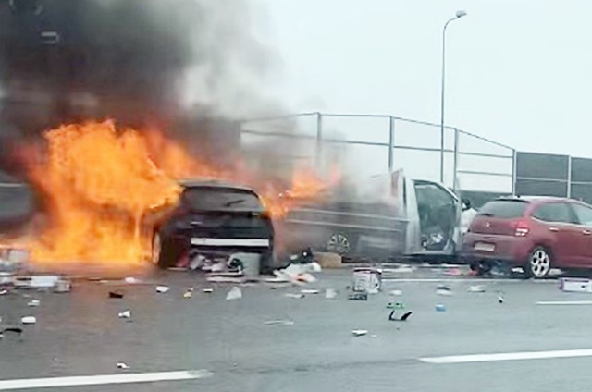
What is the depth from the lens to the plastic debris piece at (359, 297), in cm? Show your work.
Opposite edges: (347, 296), (368, 297)
Real size parallel to the image plane ≈ 24.0 cm
Size in pixels = √((368 - 347)² + (297 - 296)²) = 21 px
Focal length ≈ 1030 px
Distance = focal length × real size / size in pixels = 1030 × 24.0 / 21 = 1177.1 cm
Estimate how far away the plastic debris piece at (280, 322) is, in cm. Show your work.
Opposite edges: (264, 322), (293, 322)
Real size parallel to the image plane ≈ 27.7 cm
Size in pixels = 293 - 264 = 29 px
Distance = focal length × real size / size in pixels = 1030 × 27.7 / 29 = 983.8 cm
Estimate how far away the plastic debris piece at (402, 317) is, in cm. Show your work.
Opposite edges: (388, 314), (409, 316)
Real size parallel to the image plane ≈ 20.8 cm
Size in pixels = √((409 - 388)² + (316 - 314)²) = 21 px
Distance = focal length × real size / size in pixels = 1030 × 20.8 / 21 = 1020.2 cm
